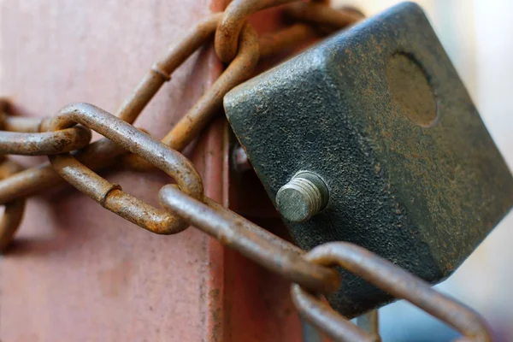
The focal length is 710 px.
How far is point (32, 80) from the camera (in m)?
0.22
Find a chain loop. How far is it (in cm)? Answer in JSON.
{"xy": [250, 240], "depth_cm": 13.5}
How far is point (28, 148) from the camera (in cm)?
16.7
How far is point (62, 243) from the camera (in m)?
0.20
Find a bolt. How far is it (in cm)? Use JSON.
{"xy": [302, 197], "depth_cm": 15.4}
